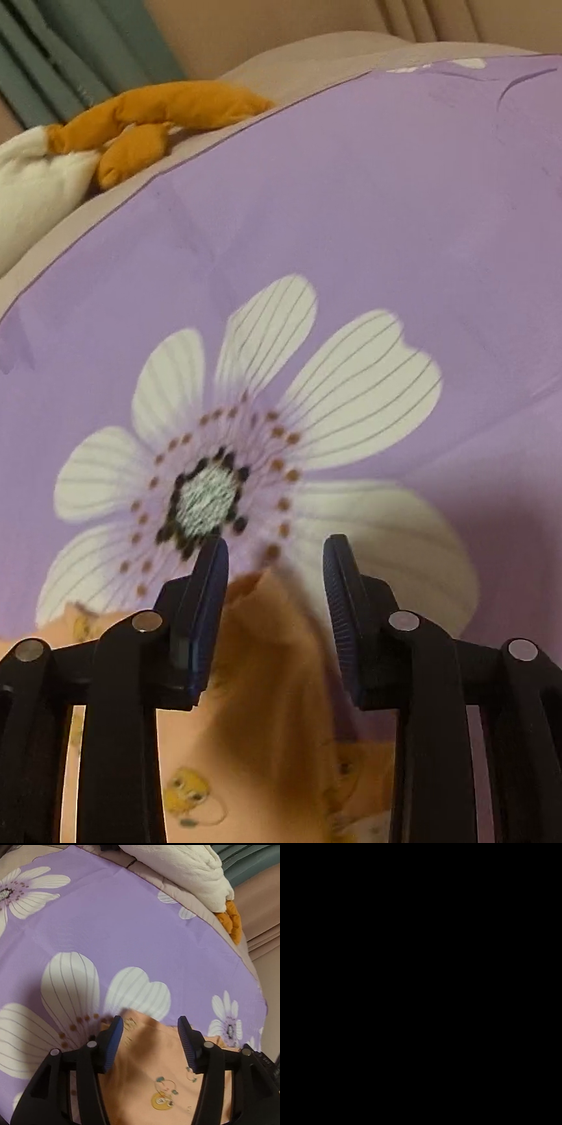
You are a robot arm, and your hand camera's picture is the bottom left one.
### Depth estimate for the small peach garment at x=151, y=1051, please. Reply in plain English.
The distance from the camera to the small peach garment at x=151, y=1051 comes out to 5.6 inches.

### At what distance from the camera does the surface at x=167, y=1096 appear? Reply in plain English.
The surface at x=167, y=1096 lies at roughly 4.8 inches from the camera.

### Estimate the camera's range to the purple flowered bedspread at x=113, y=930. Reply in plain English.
The estimated depth of the purple flowered bedspread at x=113, y=930 from the camera is 7.2 inches.

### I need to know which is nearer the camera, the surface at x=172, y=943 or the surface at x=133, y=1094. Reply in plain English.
The surface at x=172, y=943 and the surface at x=133, y=1094 differ in depth, and the closer of them is the surface at x=133, y=1094.

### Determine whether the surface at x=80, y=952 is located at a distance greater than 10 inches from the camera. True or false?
False.

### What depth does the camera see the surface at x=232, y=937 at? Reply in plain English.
From the viewpoint of this photo, the surface at x=232, y=937 is 20.2 inches away.

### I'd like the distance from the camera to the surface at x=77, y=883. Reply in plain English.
The z-distance from the camera to the surface at x=77, y=883 is 6.9 inches.

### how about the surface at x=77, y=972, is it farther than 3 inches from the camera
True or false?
True.

